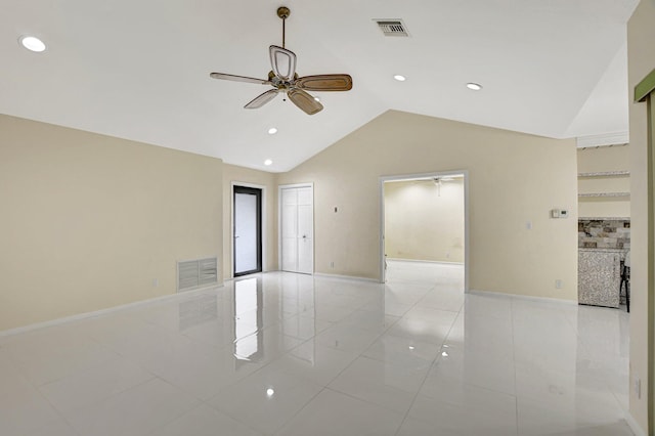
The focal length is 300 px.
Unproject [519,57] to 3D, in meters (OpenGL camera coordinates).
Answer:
(1.72, 1.44, -2.65)

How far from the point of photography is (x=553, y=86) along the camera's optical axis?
3023mm

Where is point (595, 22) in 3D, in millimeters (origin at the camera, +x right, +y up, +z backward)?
(1821, 1334, -2008)

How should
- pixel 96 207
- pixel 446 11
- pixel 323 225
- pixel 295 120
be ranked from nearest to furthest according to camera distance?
1. pixel 446 11
2. pixel 96 207
3. pixel 295 120
4. pixel 323 225

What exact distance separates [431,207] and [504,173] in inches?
142

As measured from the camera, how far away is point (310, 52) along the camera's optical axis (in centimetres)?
378

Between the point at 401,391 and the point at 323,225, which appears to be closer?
the point at 401,391

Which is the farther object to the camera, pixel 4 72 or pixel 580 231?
pixel 580 231

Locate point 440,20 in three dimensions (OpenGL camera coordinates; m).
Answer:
(0.91, 1.59, -2.38)

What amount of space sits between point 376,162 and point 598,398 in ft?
16.0

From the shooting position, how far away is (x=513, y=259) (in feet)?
16.2

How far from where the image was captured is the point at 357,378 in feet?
8.03

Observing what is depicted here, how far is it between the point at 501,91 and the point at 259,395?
3978 millimetres

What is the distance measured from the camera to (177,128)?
181 inches

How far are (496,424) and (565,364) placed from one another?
1338mm

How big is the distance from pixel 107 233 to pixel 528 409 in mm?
5241

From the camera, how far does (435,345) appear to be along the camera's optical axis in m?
3.09

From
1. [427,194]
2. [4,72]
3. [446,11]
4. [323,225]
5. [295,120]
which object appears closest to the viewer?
[446,11]

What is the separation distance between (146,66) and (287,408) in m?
3.69

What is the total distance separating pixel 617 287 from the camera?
4.28 metres

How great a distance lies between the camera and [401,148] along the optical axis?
19.5 feet

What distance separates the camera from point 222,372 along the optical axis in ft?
8.41

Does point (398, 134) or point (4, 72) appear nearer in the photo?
point (4, 72)
